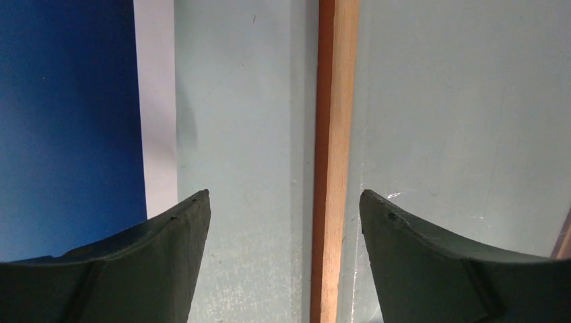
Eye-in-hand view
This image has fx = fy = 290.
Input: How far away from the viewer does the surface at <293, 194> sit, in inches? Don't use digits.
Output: Eight inches
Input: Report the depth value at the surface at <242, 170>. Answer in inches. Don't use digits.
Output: Seven inches
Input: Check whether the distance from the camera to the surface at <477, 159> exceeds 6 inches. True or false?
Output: True
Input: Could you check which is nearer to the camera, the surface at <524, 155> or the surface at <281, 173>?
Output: The surface at <281, 173>
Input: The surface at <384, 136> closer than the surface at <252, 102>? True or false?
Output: False
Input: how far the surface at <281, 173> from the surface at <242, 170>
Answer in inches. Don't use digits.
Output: One inch
